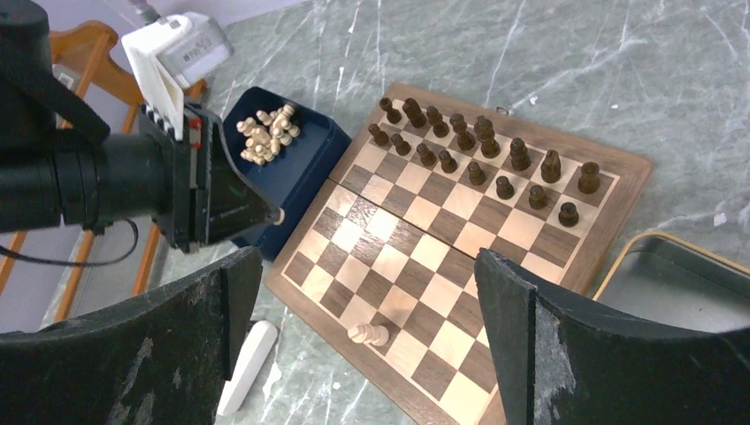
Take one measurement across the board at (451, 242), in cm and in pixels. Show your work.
Physical span: about 28.7 cm
Edges: (367, 377), (527, 121)
Apparent span = sqrt((527 - 367)^2 + (377 - 121)^2) = 302 px
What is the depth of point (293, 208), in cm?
43.5
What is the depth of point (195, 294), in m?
0.10
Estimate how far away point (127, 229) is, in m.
0.62
